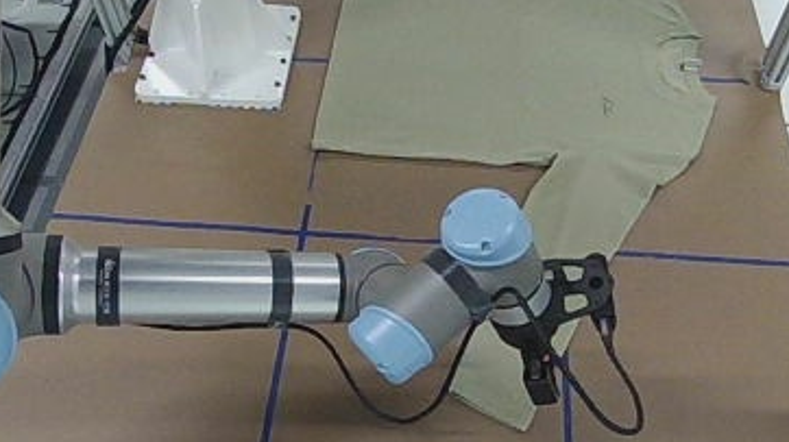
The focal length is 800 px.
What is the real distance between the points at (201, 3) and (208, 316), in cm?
72.2
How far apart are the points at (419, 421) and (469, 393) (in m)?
0.079
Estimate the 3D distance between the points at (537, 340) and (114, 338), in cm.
63.5
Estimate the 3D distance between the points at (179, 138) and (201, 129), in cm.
4.1
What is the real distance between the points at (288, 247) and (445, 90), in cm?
43.0
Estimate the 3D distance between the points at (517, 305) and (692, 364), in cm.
46.7
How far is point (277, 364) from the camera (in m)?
1.123
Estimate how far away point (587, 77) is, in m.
1.454
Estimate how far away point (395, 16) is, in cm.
155.4
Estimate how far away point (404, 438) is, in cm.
106.0
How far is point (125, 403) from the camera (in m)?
1.090
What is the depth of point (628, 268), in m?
1.221
